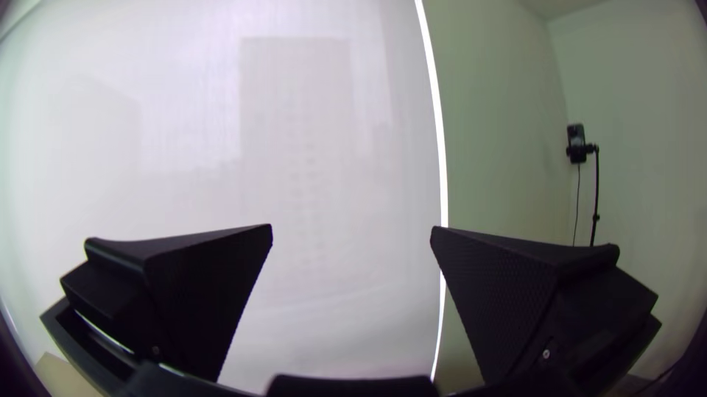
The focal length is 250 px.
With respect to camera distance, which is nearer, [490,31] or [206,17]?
[206,17]

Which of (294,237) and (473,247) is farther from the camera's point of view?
(294,237)

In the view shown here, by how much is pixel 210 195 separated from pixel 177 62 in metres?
0.28

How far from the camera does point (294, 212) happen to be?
487 millimetres

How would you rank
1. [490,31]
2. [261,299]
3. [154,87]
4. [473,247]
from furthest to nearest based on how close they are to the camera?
[490,31]
[261,299]
[154,87]
[473,247]

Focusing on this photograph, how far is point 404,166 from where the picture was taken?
1.898 ft

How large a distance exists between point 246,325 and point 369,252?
12.84 inches

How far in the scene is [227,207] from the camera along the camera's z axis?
0.44m

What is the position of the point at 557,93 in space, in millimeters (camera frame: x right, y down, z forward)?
(1035, -374, 920)

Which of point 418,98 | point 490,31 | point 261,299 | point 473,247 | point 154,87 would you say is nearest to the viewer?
point 473,247

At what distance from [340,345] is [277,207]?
380 mm

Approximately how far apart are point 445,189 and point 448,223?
0.10 metres

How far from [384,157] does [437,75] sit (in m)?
0.28

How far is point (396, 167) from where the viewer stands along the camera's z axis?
570mm

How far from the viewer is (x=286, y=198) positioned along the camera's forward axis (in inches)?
18.98

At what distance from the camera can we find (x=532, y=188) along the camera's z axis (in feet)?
2.65

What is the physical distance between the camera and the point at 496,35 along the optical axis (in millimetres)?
724

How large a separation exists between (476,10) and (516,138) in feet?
1.57

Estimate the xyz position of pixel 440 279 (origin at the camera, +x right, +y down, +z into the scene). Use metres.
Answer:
(0.242, 0.307, 0.620)

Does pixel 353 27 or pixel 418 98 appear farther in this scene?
pixel 418 98

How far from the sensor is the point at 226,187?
1.441 feet

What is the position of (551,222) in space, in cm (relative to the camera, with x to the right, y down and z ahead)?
(92.2, 25.4, 88.6)

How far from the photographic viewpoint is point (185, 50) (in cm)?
38.9
